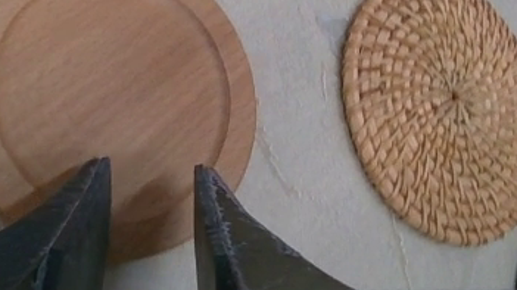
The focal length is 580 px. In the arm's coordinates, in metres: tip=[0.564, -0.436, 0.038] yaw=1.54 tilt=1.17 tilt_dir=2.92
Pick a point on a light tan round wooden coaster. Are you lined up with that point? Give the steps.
Light tan round wooden coaster: at (95, 53)
Where the gripper would land if lowered straight down: (132, 181)
Gap right in the image ≈ -0.012 m
Gap up in the image ≈ 0.036 m
Image right, in the arm's axes = (cos(yaw), sin(yaw)) = (cos(1.54), sin(1.54)) = (0.031, 1.000)
Image up, in the arm's axes = (-sin(yaw), cos(yaw)) = (-1.000, 0.031)
Move = gap right · image right + gap up · image up = -0.012 · (0.031, 1.000) + 0.036 · (-1.000, 0.031) = (-0.036, -0.011) m
Goal = tip + move = (0.564, -0.436) + (-0.036, -0.011) = (0.528, -0.447) m
Distance to move = √((-0.036)² + (-0.011)²) = 0.038 m
Lined up (within 0.02 m)? 0.038 ≥ 0.02, so no
